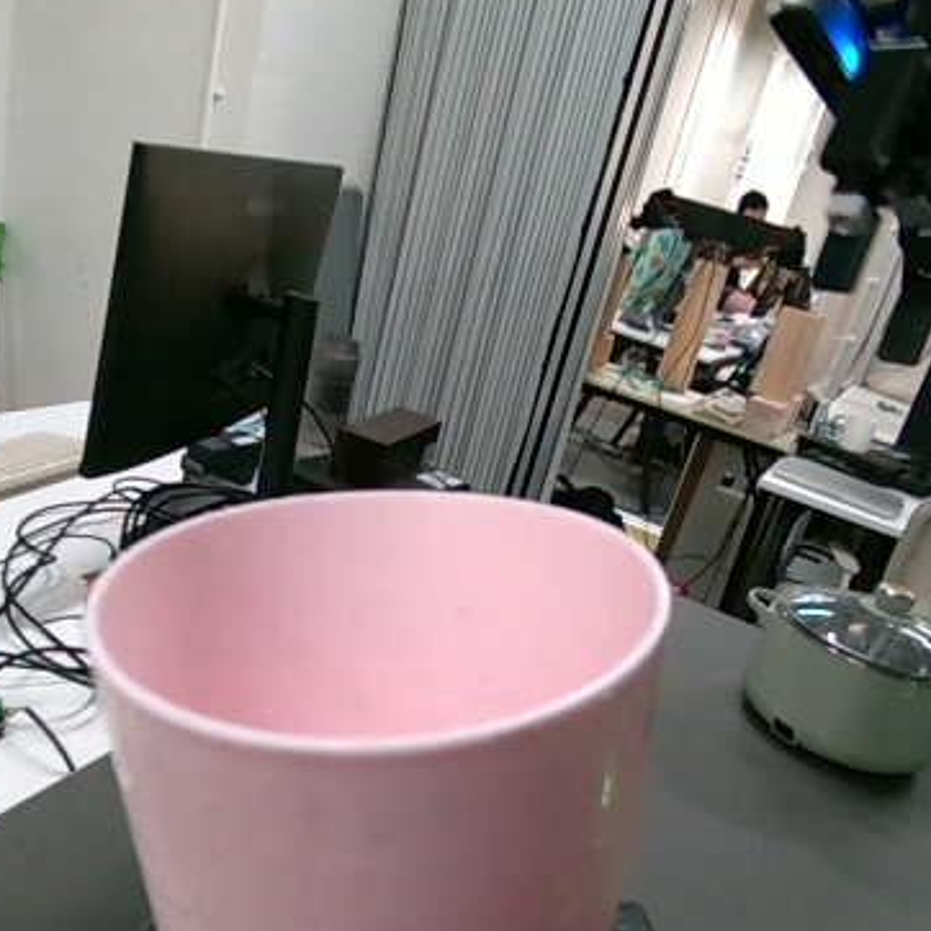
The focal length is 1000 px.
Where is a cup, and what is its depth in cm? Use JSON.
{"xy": [381, 813], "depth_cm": 9.4}
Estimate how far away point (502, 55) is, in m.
2.431
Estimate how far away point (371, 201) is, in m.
2.683
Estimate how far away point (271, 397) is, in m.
1.177
